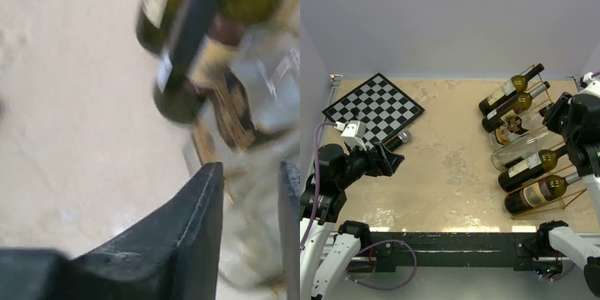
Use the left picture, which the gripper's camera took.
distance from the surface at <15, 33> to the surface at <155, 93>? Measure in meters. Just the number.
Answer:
0.294
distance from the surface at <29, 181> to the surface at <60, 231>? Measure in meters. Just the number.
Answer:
0.080
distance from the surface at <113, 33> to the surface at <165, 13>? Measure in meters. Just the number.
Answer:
0.162
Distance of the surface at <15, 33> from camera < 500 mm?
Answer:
No
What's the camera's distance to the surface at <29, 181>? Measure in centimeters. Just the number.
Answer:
61.9
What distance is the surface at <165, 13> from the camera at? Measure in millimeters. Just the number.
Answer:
450
